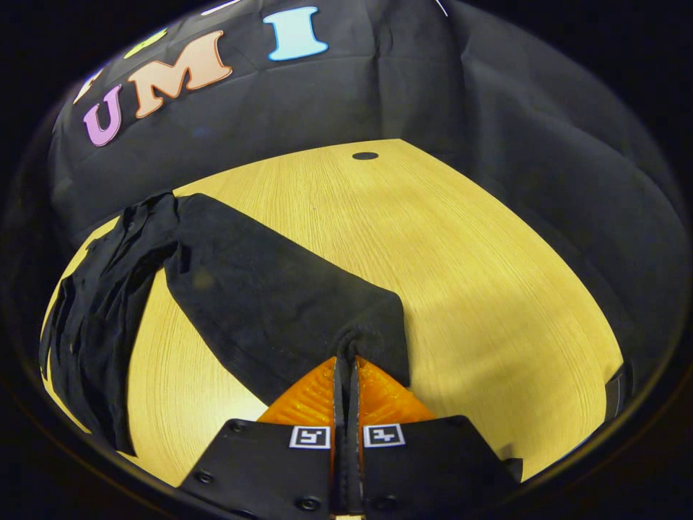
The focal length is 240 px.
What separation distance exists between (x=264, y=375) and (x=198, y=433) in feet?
0.279

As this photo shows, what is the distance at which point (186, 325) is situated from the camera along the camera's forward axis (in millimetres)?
182

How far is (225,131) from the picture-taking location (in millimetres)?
544

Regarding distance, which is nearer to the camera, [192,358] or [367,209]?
[192,358]

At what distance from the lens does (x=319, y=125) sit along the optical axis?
0.567m

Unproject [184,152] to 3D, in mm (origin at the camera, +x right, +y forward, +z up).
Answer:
(-505, 553, 409)

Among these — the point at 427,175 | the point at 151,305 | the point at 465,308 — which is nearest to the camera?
the point at 465,308

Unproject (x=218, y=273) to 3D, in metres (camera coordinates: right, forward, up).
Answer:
(-0.132, 0.220, -0.013)

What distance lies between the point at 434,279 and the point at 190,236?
0.302m

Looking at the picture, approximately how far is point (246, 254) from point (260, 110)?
1.873 feet

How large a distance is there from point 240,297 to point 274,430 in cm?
15.7

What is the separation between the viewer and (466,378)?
0.420 ft

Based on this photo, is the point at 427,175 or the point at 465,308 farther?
the point at 427,175

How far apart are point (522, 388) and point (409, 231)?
0.674 ft

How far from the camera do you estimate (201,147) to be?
1.833 ft

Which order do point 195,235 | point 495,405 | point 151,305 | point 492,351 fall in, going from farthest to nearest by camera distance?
point 195,235, point 151,305, point 492,351, point 495,405

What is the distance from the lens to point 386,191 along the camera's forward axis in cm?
32.7

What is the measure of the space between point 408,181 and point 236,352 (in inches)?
13.32

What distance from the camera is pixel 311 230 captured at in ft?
0.897

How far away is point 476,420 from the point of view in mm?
103

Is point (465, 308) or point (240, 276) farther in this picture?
point (240, 276)

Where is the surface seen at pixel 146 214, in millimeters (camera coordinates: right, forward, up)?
(-367, 319, 109)

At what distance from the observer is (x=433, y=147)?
24.56 inches
